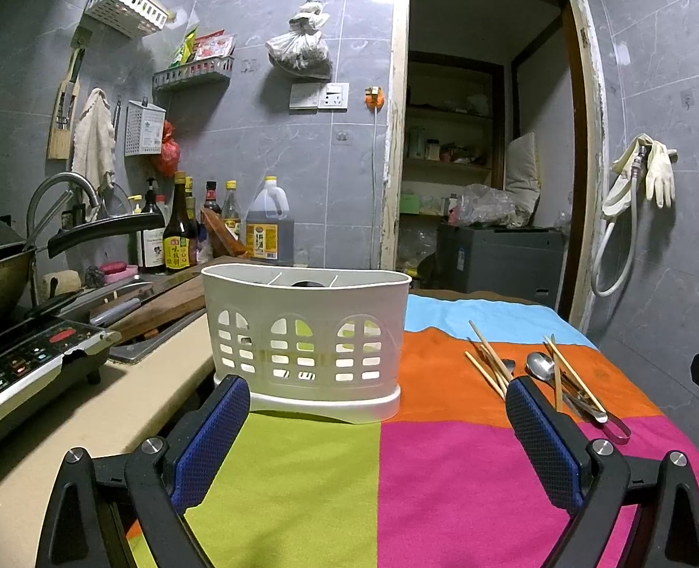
**From this vantage point, how far off is the surface at column 462, row 58? (Unit: inches)**
It's roughly 70 inches from the lens.

**I'd like the distance from the camera to the white utensil caddy near column 304, row 347. (Unit: inches)**
Close to 10 inches.

**Next: depth of the surface at column 540, row 211 minus depth of the surface at column 496, row 534. (Unit: inches)**
53 inches behind.

